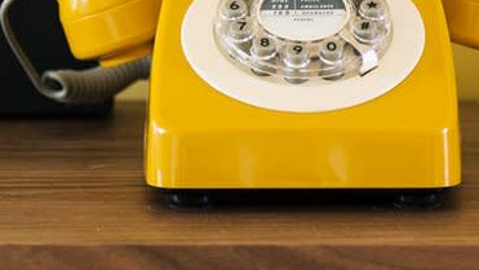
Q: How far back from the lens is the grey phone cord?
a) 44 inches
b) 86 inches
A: a
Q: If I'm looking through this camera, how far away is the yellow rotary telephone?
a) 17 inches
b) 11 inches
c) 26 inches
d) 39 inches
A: d
